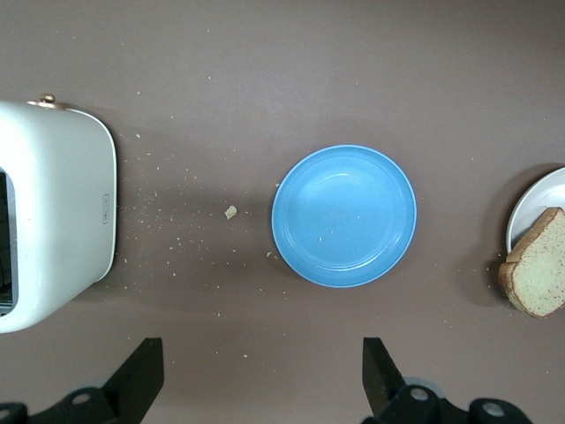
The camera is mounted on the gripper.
How far apart, point to point, are point (331,260) and point (526,240)?
A: 53.2 centimeters
B: 27.0 centimeters
B
Report the depth value at point (317,286).
A: 27.2 centimeters
B: 50.7 centimeters
B
Give me the direct distance from point (493,134) to point (461,86).
A: 4.6 centimeters
B: 8.3 centimeters
B
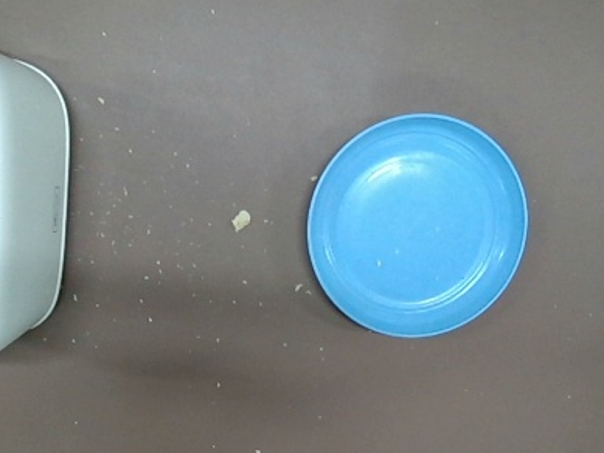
How far apart, point to point, are point (600,117) and point (480,48)?
A: 12.9 centimeters
B: 8.0 centimeters
C: 20.9 centimeters
A
Report the depth value at point (600,117).
A: 57.1 centimeters
B: 33.5 centimeters
A
Give me the direct distance from point (109,205) to point (508,275).
A: 36.5 centimeters
B: 73.9 centimeters
A
